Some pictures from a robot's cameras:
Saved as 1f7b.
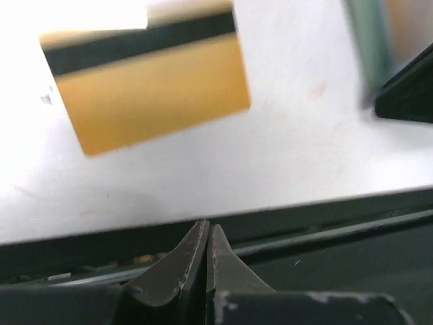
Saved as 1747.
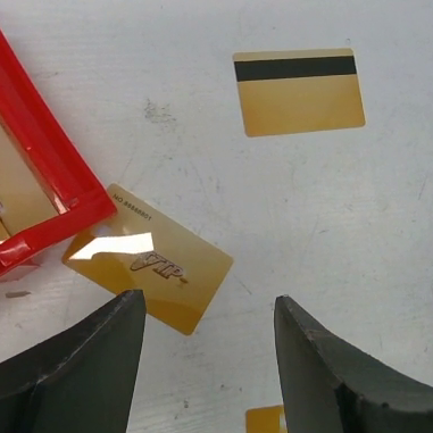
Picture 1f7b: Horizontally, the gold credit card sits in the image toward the left.
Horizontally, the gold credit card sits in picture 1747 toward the right.
